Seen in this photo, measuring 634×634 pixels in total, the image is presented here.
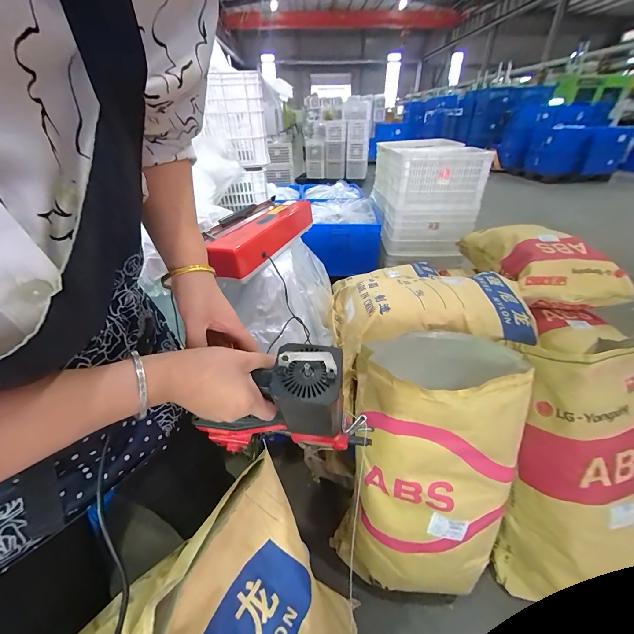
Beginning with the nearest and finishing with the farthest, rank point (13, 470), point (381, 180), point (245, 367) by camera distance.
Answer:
1. point (13, 470)
2. point (245, 367)
3. point (381, 180)

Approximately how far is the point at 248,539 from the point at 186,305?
0.39m

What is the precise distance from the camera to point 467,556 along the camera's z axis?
0.69 m

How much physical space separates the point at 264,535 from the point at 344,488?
61.1 cm

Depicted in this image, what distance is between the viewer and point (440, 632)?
2.500ft

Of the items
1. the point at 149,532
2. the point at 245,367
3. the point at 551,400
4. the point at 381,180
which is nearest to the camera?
the point at 245,367

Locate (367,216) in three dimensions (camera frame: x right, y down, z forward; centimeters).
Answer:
(37.0, -73.1, 214.0)

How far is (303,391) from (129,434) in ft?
0.81

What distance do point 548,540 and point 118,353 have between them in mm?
1064

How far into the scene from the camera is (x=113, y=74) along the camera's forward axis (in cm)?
15.8

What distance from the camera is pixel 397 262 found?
2030mm

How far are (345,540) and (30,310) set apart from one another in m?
1.04

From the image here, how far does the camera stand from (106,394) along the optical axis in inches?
8.99

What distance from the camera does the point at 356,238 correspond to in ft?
6.22

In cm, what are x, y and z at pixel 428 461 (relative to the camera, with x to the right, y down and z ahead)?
(22.8, 29.6, 60.2)

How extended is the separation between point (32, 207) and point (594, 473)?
0.98 meters

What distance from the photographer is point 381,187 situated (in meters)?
2.15

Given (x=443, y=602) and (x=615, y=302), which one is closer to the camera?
(x=443, y=602)

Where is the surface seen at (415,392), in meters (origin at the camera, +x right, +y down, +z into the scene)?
(0.189, 0.143, 0.562)

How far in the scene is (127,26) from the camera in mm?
147

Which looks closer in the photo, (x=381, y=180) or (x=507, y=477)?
(x=507, y=477)

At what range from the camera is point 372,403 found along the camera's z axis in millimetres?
629
